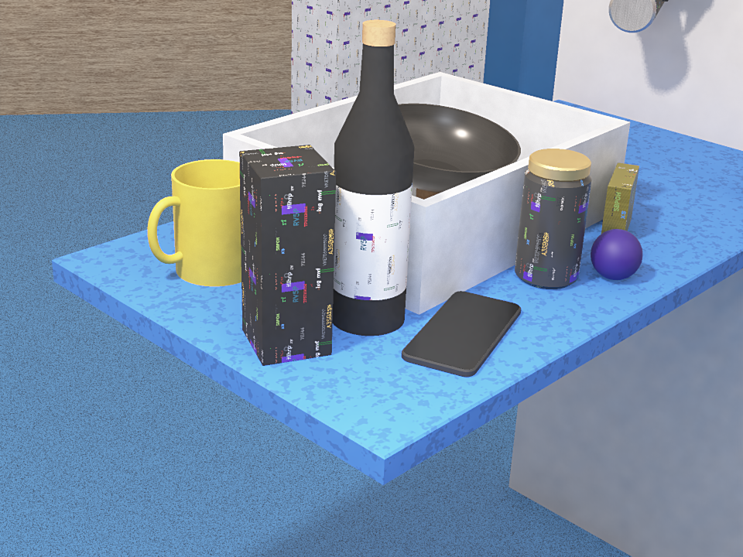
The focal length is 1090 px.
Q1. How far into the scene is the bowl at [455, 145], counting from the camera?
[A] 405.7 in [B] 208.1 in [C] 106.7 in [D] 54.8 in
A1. [D] 54.8 in

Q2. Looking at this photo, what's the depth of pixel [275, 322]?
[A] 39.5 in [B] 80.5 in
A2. [A] 39.5 in

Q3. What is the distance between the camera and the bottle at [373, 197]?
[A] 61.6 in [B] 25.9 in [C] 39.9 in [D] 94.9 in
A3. [C] 39.9 in

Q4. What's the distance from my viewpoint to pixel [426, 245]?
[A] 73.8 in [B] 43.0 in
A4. [B] 43.0 in

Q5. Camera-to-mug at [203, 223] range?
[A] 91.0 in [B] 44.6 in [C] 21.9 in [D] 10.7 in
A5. [B] 44.6 in

